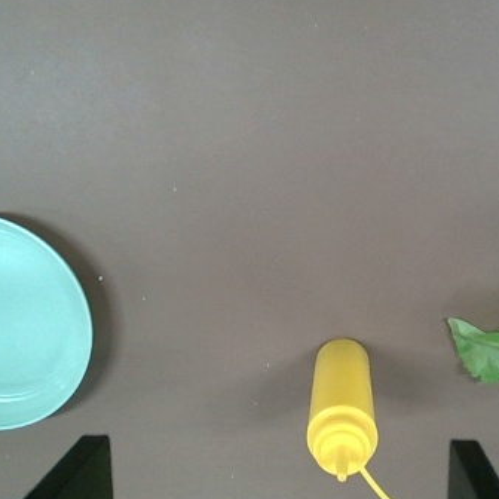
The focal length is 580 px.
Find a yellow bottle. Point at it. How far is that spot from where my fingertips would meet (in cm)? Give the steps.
Where the fingertips would meet: pixel (285, 452), depth ≈ 16.4 cm
Yellow bottle: pixel (342, 404), depth ≈ 38.6 cm
Forward = object depth - fingertip depth = 38.6 - 16.4 = 22.2 cm
Right of the fingertips ≈ 2.4 cm
Down from the fingertips ≈ 4.9 cm
Straight-line distance = √(forward² + right² + down²) = √(22.2² + 2.4² + 4.9²) = 22.9 cm
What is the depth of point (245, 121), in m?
0.477
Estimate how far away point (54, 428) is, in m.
0.542
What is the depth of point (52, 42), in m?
0.469
